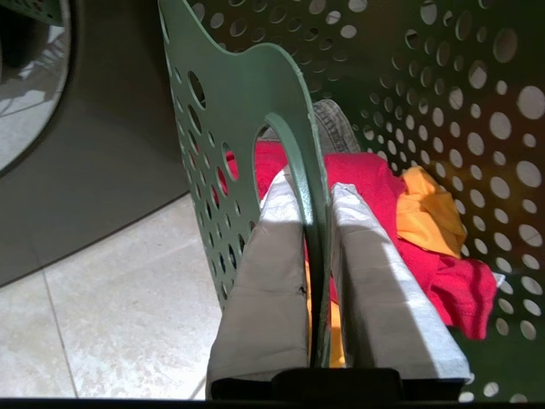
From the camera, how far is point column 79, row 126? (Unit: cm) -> approx. 45.6 cm
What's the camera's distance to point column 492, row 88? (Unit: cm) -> approx. 21.8 cm
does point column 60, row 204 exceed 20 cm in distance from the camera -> yes
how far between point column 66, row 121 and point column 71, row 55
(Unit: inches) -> approx. 3.8 in
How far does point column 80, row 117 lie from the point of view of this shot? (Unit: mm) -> approx. 447 mm
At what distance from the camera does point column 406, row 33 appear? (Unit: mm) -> approx. 264 mm
